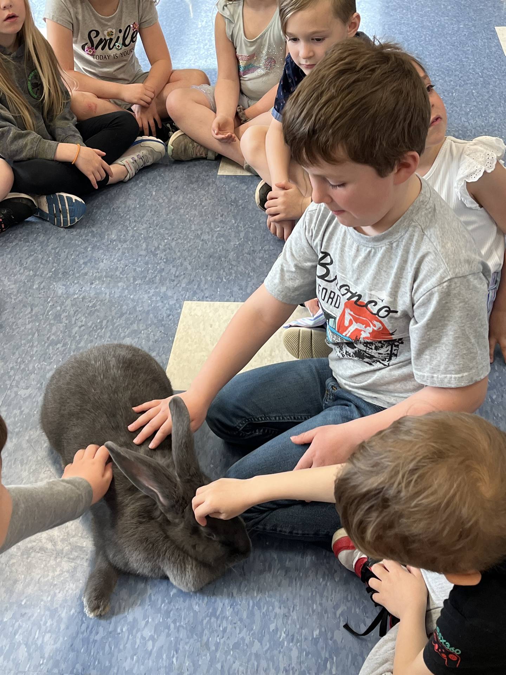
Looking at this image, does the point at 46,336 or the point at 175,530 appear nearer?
the point at 175,530

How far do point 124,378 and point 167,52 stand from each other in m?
1.70

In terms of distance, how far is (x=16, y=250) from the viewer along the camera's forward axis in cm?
183

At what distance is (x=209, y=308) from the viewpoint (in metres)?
1.57

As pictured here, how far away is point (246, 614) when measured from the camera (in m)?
1.02

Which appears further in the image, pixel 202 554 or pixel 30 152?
pixel 30 152

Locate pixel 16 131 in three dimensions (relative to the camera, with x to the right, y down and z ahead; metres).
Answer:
(-0.77, -0.67, 1.85)

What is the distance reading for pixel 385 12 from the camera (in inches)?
112

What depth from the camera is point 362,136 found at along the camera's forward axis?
717mm

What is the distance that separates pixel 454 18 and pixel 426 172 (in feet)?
6.72

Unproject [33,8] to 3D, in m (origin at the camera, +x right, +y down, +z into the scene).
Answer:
(-1.25, -1.88, 3.23)

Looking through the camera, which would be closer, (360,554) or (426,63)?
(360,554)

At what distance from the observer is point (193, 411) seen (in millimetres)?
1084

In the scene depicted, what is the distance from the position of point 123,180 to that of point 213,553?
149cm

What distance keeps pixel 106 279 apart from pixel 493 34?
218 centimetres

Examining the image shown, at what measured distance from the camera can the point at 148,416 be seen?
1.06 metres

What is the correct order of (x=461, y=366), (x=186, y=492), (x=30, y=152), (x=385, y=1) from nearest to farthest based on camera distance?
(x=461, y=366), (x=186, y=492), (x=30, y=152), (x=385, y=1)

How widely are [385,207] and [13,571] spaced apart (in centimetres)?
96

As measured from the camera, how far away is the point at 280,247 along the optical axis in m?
1.75

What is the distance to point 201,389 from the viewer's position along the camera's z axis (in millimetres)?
1091

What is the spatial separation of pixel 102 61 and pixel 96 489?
1.83 m

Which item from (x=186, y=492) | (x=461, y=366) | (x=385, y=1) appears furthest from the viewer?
(x=385, y=1)

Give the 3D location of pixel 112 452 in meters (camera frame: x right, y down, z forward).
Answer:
(-0.22, 0.18, 0.90)
